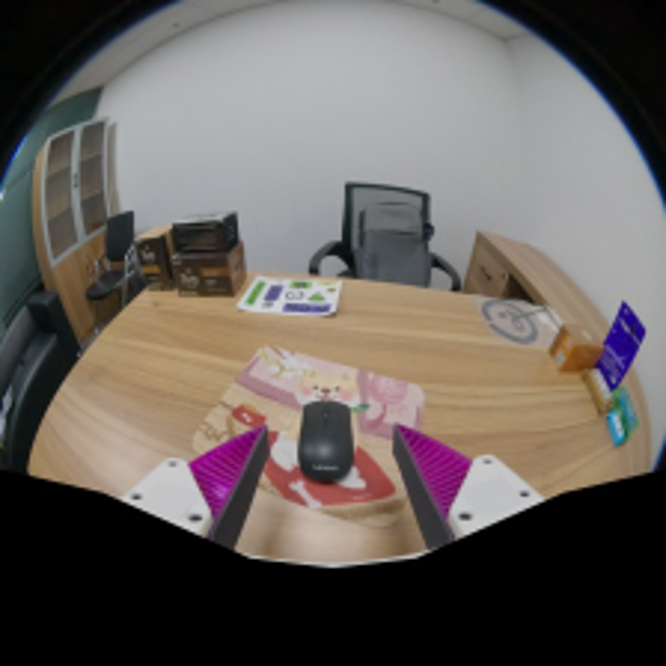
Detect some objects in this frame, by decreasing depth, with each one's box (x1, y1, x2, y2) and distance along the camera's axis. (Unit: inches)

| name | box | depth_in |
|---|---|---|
| black chair | [309, 181, 461, 291] | 42.1 |
| white printed paper sheet | [238, 277, 342, 315] | 21.4 |
| brown cardboard box | [172, 241, 247, 297] | 19.5 |
| brown cardboard box | [137, 226, 172, 291] | 18.6 |
| black computer mouse | [297, 401, 354, 482] | 9.6 |

